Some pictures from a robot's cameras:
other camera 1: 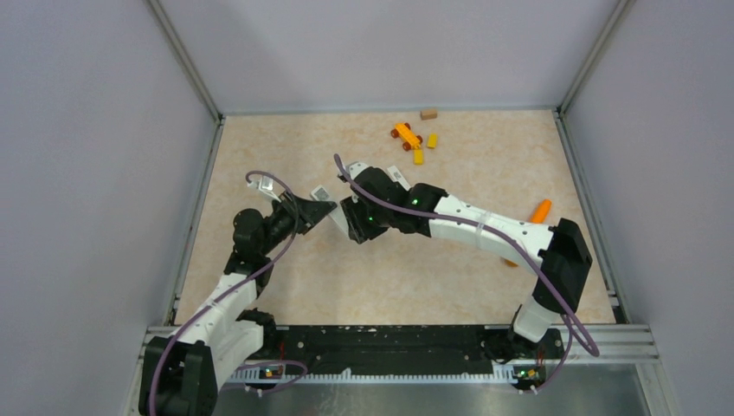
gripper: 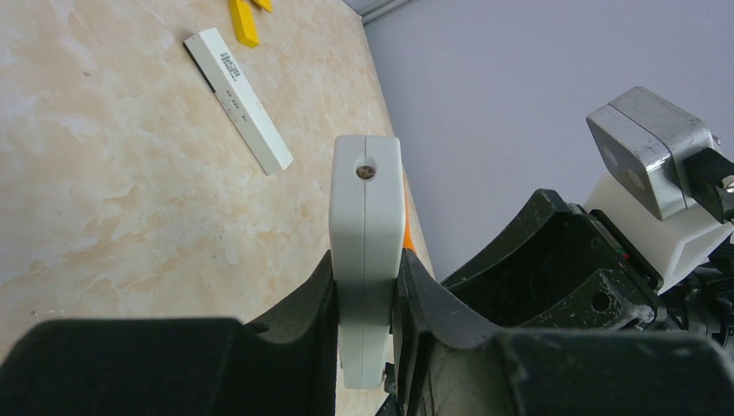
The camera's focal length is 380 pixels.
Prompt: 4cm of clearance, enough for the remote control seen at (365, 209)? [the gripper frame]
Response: yes

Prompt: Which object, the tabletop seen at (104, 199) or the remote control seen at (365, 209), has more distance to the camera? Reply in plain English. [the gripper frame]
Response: Depth comparison of the tabletop seen at (104, 199) and the remote control seen at (365, 209): the farther is the tabletop.

